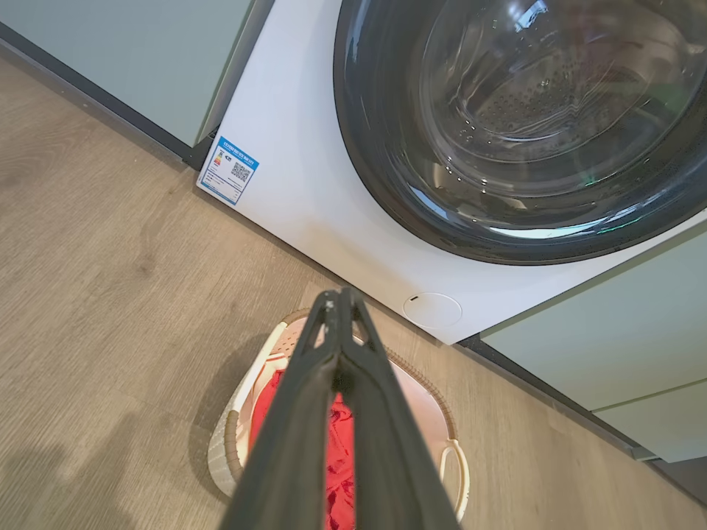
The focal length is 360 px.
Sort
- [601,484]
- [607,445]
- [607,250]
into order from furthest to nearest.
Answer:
[607,445], [601,484], [607,250]

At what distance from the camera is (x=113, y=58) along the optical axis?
1.595 ft

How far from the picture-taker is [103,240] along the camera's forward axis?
50.4 cm

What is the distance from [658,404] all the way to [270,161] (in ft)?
3.36

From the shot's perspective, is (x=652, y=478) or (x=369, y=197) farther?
(x=652, y=478)

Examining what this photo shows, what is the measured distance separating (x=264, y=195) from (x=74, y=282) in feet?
0.95

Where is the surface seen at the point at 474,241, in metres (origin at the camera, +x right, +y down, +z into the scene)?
(0.175, -0.035, 0.523)

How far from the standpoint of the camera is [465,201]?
501 millimetres

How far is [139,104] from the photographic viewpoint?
53.4 centimetres

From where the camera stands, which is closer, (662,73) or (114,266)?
(662,73)

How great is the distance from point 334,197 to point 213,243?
0.22 metres

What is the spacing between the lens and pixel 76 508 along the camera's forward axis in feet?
1.16

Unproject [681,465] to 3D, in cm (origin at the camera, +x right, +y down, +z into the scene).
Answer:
(100.2, 61.5, 107.4)

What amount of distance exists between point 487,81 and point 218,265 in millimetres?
475

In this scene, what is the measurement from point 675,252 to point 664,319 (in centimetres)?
17.2

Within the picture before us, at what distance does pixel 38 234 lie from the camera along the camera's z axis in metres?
0.46

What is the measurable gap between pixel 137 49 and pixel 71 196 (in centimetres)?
23.1

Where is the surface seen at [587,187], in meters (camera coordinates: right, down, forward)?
(0.302, -0.100, 0.462)

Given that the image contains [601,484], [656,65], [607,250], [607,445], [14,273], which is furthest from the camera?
[607,445]

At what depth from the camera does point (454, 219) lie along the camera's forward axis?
20.17 inches

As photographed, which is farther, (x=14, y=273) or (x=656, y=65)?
(x=14, y=273)

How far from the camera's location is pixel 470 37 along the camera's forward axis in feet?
1.30

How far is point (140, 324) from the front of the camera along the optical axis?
0.48 meters
